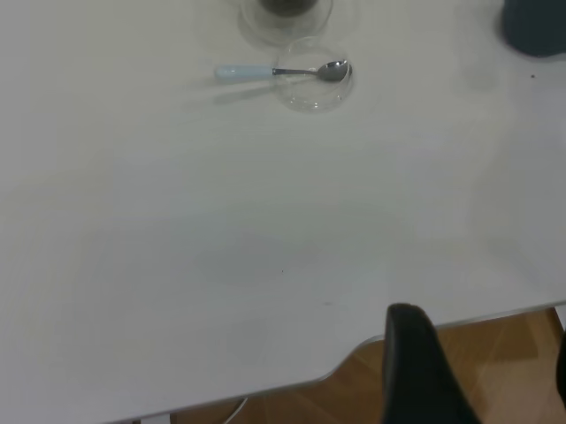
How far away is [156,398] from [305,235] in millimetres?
194

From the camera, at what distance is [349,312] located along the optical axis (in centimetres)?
48.6

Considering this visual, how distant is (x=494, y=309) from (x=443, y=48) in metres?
0.299

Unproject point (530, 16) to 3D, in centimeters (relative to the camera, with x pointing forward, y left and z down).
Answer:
(56.8, -25.0, -21.0)

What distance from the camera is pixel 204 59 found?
0.596 m

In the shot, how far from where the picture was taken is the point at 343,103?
1.895 feet

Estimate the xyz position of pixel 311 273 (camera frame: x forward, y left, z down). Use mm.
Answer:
(500, -21, 51)

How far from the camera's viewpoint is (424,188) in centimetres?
53.9

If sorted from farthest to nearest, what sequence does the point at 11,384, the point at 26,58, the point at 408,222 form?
the point at 26,58
the point at 408,222
the point at 11,384

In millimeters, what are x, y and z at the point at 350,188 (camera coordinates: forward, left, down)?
(537, -61, -30)

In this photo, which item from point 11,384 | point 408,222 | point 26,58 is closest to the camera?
point 11,384

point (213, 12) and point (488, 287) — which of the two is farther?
point (213, 12)

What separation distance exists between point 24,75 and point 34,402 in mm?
339

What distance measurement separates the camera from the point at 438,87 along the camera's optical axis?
1.934 ft

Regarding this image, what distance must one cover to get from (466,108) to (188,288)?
344mm

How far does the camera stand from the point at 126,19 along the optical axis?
0.616 m

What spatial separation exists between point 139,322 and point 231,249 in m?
0.104

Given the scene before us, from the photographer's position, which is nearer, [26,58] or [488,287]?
[488,287]

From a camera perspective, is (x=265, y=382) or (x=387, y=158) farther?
(x=387, y=158)

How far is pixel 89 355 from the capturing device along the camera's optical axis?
0.466 metres

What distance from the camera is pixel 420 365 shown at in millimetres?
97

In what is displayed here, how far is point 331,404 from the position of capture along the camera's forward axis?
1.357 metres

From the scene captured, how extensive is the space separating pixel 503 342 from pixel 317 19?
109.9cm
